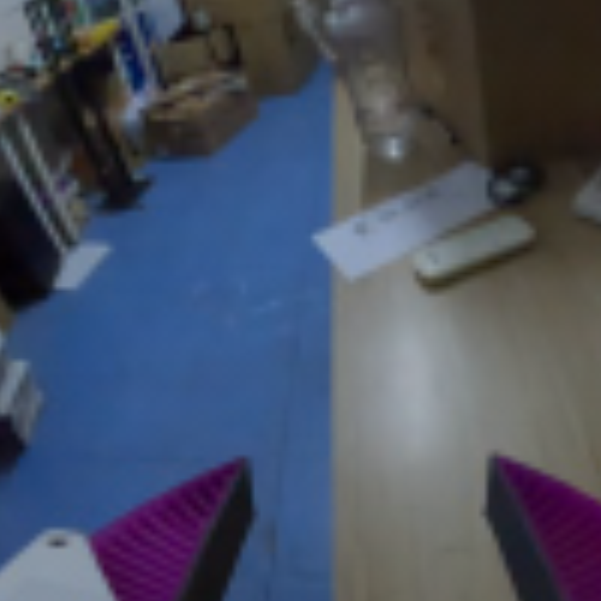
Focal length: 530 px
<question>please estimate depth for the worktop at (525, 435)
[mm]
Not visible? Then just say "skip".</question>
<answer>329 millimetres.</answer>
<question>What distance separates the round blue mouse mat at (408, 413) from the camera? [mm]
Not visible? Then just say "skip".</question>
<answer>skip</answer>
